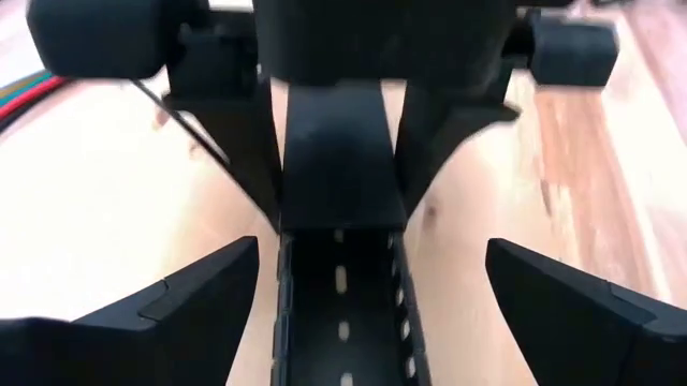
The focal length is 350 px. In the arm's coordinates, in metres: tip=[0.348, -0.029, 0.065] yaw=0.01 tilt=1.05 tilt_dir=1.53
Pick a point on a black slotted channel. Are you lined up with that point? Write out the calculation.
Black slotted channel: pixel (342, 290)
Spot straight below the gripper: (364, 304)
Error right in the picture: about -0.009 m
Error up in the picture: about 0.006 m
Picture right, in the arm's axes = (cos(yaw), sin(yaw)) = (cos(0.01), sin(0.01)) = (1.000, 0.010)
Picture up, in the arm's axes = (-sin(yaw), cos(yaw)) = (-0.010, 1.000)
Move = error right * picture right + error up * picture up = -0.009 * (1.000, 0.010) + 0.006 * (-0.010, 1.000) = (-0.009, 0.006) m
Goal = tip + move = (0.348, -0.029) + (-0.009, 0.006) = (0.339, -0.023) m
Length of the move = sqrt((-0.009)^2 + 0.006^2) = 0.011 m
Lined up (within 0.02 m)? 0.011 < 0.02, so yes
